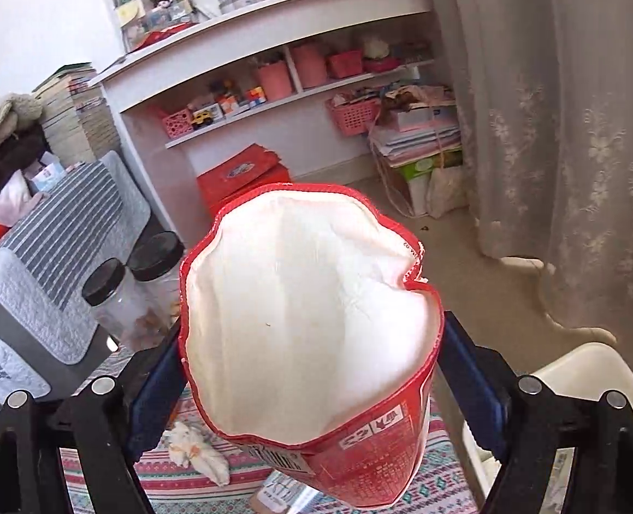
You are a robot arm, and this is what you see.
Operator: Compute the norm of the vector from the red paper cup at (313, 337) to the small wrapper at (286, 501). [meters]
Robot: 0.284
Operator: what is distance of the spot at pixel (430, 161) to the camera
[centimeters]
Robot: 91.0
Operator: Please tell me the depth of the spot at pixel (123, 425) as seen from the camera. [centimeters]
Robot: 6.6
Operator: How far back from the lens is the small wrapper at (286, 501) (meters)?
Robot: 0.265
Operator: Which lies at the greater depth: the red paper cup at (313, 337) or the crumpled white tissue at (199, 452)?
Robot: crumpled white tissue
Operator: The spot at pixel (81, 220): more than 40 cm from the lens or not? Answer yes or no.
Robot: yes
